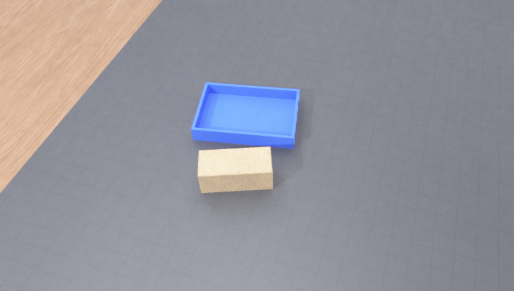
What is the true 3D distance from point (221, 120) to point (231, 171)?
approximately 89 millimeters
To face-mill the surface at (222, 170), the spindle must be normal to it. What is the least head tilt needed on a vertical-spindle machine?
approximately 0 deg
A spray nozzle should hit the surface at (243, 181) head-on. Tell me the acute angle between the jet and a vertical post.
approximately 90 deg
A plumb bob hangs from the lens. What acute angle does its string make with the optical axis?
approximately 40 deg
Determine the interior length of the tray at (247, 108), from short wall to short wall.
approximately 96 millimeters
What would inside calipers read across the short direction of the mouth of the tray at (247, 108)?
approximately 63 millimeters
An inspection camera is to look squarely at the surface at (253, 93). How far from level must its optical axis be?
approximately 0 deg
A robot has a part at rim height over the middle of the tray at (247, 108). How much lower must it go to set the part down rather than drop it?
approximately 13 millimeters
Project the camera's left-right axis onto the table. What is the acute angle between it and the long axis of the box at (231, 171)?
approximately 3 deg
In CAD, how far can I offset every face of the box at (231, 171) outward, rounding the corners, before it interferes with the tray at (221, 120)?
approximately 22 millimeters
